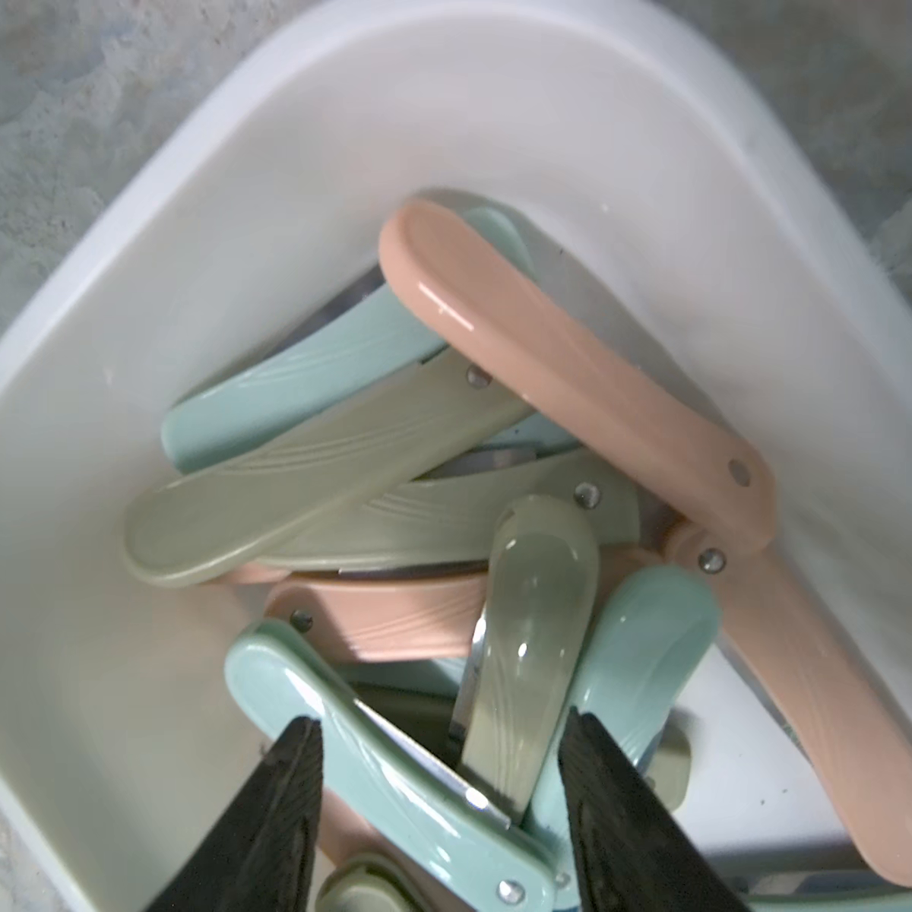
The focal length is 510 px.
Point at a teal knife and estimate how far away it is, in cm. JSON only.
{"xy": [376, 781], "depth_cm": 12.0}
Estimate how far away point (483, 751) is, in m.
0.118
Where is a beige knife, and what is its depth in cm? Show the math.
Location: (527, 631)
Endpoints: (490, 801), (561, 500)
Size in pixels = √((561 − 490)² + (801 − 500)²) = 309 px
Physical size ≈ 6.9 cm
Distance from the camera = focal length × physical size ÷ size in pixels = 510 × 6.9 ÷ 309 = 11.4 cm
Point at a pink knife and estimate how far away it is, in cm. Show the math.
Location: (558, 379)
Endpoints: (385, 226), (774, 530)
Size in pixels = √((774 − 385)² + (530 − 226)²) = 494 px
Physical size ≈ 9.9 cm
Distance from the camera = focal length × physical size ÷ size in pixels = 510 × 9.9 ÷ 494 = 10.2 cm
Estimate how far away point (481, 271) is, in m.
0.106
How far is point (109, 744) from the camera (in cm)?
12.0
